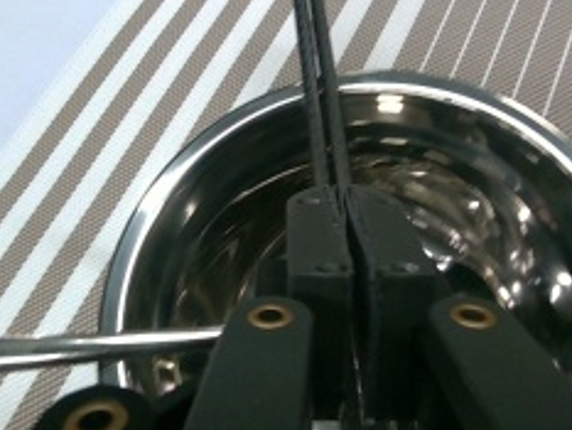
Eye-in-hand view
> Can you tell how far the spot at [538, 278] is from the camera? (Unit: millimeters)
152
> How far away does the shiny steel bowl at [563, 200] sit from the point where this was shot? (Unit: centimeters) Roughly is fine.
14
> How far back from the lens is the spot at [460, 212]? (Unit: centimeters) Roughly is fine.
17
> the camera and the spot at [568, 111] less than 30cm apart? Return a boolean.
true
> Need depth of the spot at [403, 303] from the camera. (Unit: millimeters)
76
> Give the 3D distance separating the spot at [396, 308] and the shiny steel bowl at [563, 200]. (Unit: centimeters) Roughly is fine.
9
